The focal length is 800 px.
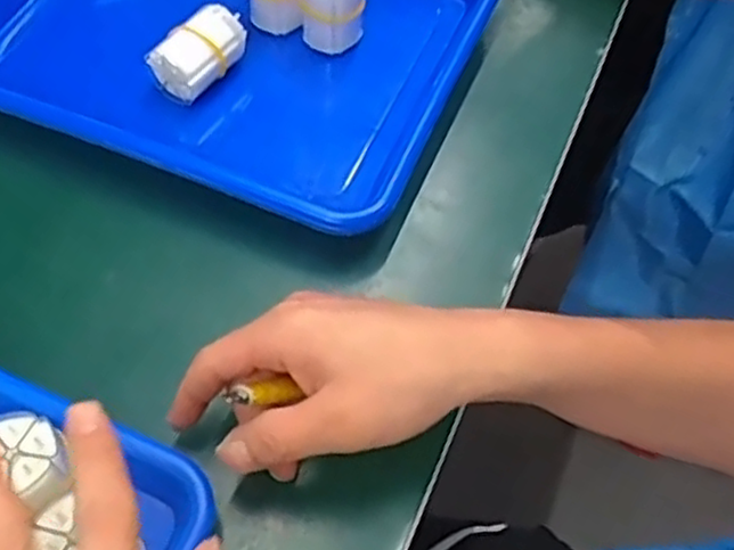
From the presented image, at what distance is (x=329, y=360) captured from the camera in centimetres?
33.8

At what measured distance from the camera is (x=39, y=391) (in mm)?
379

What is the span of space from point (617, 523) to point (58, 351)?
47.0 cm

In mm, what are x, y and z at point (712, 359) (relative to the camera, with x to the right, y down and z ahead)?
(157, 39, 386)

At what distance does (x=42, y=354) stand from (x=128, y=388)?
0.05 meters

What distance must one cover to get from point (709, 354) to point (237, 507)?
236mm

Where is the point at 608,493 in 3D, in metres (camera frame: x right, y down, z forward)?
(0.193, 0.178, 0.673)

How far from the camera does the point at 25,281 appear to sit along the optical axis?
44.5 centimetres

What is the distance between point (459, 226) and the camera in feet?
1.59

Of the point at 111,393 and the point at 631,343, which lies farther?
the point at 111,393

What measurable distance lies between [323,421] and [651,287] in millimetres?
656

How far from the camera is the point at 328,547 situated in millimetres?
385

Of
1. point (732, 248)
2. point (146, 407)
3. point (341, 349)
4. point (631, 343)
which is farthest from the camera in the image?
point (732, 248)

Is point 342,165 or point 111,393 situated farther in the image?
point 342,165

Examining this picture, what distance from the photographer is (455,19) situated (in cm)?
55.9

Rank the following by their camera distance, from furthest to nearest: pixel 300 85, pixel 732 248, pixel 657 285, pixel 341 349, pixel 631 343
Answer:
1. pixel 657 285
2. pixel 732 248
3. pixel 300 85
4. pixel 631 343
5. pixel 341 349

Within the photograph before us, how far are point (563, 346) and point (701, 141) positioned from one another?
0.46 m

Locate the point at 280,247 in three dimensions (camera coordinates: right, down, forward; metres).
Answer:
(-0.052, -0.016, 0.466)

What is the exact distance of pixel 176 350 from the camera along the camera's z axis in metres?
0.43

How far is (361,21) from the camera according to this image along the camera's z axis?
0.54 metres

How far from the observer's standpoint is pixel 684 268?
0.84 meters

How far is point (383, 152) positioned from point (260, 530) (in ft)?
0.77

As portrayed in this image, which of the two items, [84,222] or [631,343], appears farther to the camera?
[84,222]
